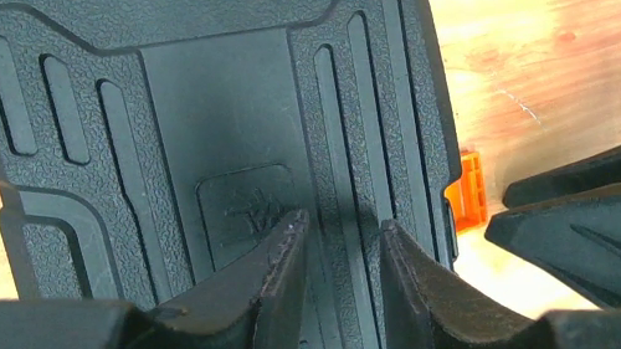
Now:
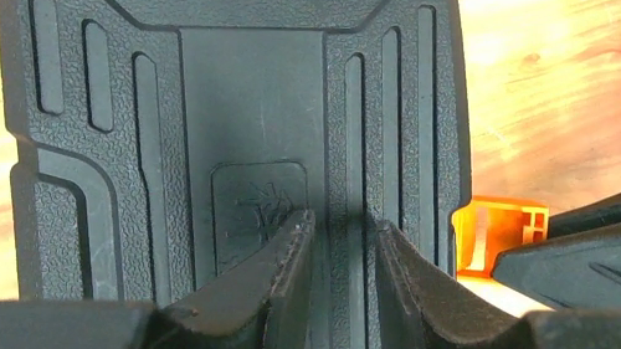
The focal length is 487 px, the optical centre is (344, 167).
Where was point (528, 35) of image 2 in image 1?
[564, 15]
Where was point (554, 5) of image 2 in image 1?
out of view
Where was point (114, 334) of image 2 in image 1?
on the gripper
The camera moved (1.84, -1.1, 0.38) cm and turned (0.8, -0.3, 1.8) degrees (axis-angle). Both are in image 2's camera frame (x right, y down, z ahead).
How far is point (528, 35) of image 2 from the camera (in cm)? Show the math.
In image 1: (564, 15)
Lens distortion: small
With the camera's turn undone = (564, 15) rotated by (-0.8, 0.3, -1.8) degrees = (561, 15)
Parallax in x = 561 - 528 = 33 px
Pixels from centre = 561 - 344 = 217 px
Depth = (focal length · move right - pixels from centre · move ahead) / parallax = (487 · 1.84 - 217 · 0.38) / 33 = (896.08 - 82.46) / 33 = 813.62 / 33 = 24.7 cm
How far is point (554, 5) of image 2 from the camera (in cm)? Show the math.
In image 1: out of view, so can't triangulate
Depth by eye ≈ 24.1 cm
